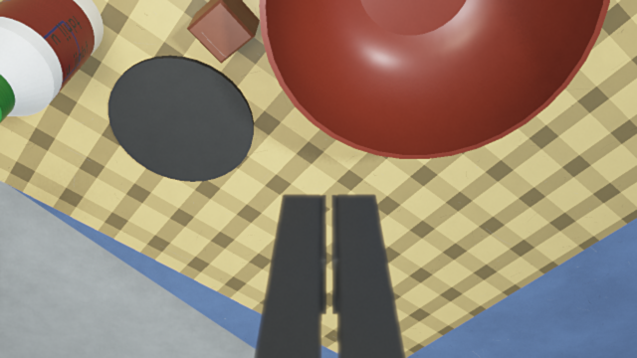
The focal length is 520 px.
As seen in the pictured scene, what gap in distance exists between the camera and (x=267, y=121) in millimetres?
359

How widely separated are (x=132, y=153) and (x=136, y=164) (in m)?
0.013

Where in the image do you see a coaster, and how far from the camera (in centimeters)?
[181, 118], 35.4 centimeters

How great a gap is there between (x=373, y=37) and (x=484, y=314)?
295 mm

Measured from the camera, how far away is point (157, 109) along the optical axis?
1.150ft

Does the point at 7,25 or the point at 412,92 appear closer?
the point at 7,25

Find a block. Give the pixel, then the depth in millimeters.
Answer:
(224,27), 290 millimeters

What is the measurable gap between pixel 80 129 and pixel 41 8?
0.111 meters

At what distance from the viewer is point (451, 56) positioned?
0.315 metres

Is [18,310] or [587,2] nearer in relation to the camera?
[587,2]

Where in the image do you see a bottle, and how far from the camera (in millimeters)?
[43,50], 257 millimeters

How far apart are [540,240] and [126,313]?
4.924 feet

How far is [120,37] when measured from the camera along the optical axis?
0.324 m

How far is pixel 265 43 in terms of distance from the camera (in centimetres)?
25.6

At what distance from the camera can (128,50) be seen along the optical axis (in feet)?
1.079

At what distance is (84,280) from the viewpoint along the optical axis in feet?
5.100

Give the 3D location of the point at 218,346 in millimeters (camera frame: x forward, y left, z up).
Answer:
(1740, 333, -558)

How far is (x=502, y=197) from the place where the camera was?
1.293ft

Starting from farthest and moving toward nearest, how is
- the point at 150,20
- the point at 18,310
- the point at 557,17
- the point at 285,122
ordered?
the point at 18,310 > the point at 285,122 > the point at 150,20 > the point at 557,17

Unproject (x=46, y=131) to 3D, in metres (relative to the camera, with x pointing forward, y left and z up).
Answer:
(0.368, 0.192, 0.033)
